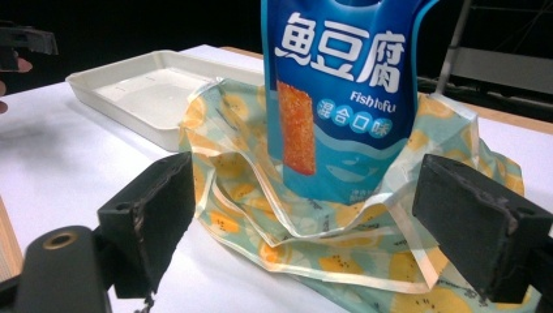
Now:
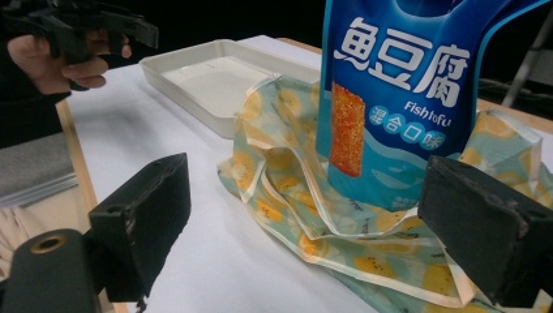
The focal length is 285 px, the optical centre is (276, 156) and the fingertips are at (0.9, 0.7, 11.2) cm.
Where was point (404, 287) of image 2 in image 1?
[372, 281]
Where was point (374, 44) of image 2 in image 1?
[314, 38]
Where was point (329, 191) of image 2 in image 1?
[286, 193]
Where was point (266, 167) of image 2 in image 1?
[217, 176]
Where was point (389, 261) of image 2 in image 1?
[354, 257]
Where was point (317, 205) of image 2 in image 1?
[274, 209]
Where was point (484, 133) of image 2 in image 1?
[427, 115]
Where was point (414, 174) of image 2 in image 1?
[367, 164]
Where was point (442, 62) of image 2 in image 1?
[380, 49]
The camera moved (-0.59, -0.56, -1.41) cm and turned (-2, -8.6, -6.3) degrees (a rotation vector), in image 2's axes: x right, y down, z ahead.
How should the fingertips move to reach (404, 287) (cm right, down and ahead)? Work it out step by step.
Match in image 1: (372, 281)
Lens distortion: small
Corrected for the turn = (372, 281) rotated by (2, 8.6, 6.3) degrees = (406, 289)
Shift in x = 406 - 404 = 2 px, too small to triangulate
Depth: about 18.7 cm
Right of the camera: about 8.6 cm
Down from the camera: about 8.7 cm
From the fingertips = (right, down, depth) - fingertips = (8.6, 8.7, 18.7) - (0.9, 0.7, 11.2) = (7.7, 8.0, 7.5) cm
Is that point where the fingertips would close? no
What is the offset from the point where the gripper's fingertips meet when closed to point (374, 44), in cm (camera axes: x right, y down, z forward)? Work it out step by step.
Match in image 1: (314, 38)
Lens distortion: small
Corrected for the turn = (314, 38) rotated by (2, 8.6, 6.3) degrees = (374, 29)
Shift in y = 29 - 44 = -15 px
Pixels from centre = 29 - 156 = -127 px
Depth = (focal length * move down - pixels from centre * move ahead) / shift = (285 * (-0.56) - (-127) * (-1.41)) / (-15) = (-159.6 - 179.07) / (-15) = -338.67 / (-15) = 22.6 cm
Right of the camera = (x - centre x) * depth / focal length = (374 - 276) * 22.6 / 285 = 7.8 cm
Down from the camera = (y - centre y) * depth / focal length = (44 - 156) * 22.6 / 285 = -8.9 cm
From the fingertips = (right, down, depth) - fingertips = (7.8, -8.9, 22.6) - (0.9, 0.7, 11.2) = (6.9, -9.6, 11.4) cm
Is that point where the fingertips would close? no
